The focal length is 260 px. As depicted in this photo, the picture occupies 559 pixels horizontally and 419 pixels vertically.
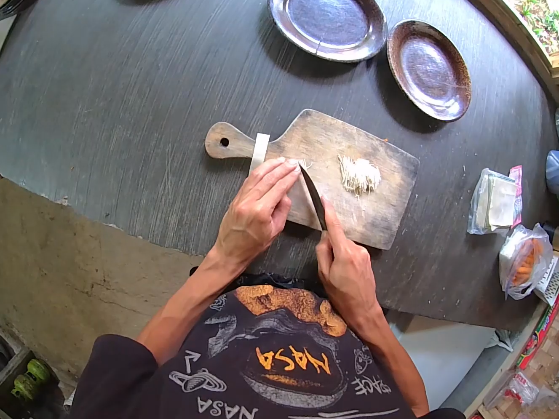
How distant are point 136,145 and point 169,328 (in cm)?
27.0

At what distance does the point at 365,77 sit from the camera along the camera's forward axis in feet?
1.173

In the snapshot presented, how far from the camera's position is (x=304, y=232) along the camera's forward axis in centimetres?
38.3

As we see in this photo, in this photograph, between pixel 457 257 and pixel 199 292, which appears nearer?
pixel 199 292

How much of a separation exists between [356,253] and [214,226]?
0.200 metres

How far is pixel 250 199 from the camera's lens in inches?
12.07

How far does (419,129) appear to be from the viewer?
38.2 cm

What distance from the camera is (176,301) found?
0.327 meters

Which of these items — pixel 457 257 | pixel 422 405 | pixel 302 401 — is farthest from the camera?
pixel 457 257

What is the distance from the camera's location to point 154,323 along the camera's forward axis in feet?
1.044

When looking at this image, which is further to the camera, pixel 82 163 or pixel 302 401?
pixel 82 163

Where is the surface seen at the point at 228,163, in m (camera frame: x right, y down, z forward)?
(-0.071, -0.064, 0.353)

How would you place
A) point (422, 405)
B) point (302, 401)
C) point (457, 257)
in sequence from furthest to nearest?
point (457, 257), point (422, 405), point (302, 401)

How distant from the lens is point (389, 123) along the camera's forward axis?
0.374 meters

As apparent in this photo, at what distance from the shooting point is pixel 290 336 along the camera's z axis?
25.4 cm

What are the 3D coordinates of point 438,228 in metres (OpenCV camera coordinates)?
(0.303, 0.031, 0.423)

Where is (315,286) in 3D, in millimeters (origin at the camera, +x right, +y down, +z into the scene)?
(58, 120, 391)

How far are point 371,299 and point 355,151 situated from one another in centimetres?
20.9

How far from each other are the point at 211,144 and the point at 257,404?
0.306 meters

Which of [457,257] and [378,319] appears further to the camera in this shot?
[457,257]

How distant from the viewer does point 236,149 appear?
339 mm

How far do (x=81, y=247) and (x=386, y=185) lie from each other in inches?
63.00

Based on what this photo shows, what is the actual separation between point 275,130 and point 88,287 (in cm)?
160.9
